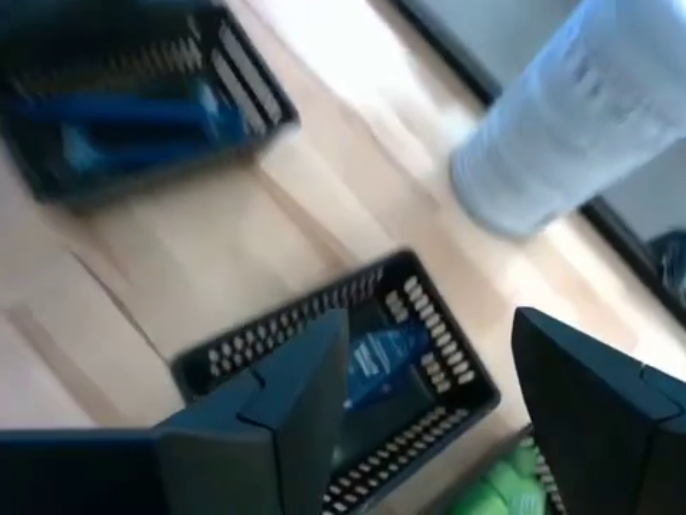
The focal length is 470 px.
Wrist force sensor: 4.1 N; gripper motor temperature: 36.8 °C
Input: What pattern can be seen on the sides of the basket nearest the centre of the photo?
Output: The sides of the basket have rows of small, elongated openings.
Input: pointing at the larger white cylindrical container at column 612, row 100: required horizontal and vertical move
I need it in metres. Round it.
Output: right by 0.11 m, up by 0.05 m
Input: Distance the end effector must still advance to draw level with the larger white cylindrical container at column 612, row 100 (metres)? Round it.
Output: 0.19 m
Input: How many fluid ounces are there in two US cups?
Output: Two US cups contain 16 US fluid ounces.
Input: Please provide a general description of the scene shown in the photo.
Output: A dark gripper is positioned above a light wooden surface holding several dark baskets with perforated sides. Two of the baskets contain blue items, and another, partly visible at the bottom, contains something bright green. A whitish cylindrical object stands at the upper right, and the image is somewhat blurred.
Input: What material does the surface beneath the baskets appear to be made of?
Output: The surface appears to be made of wood.
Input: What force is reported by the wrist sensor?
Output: 4.1 N
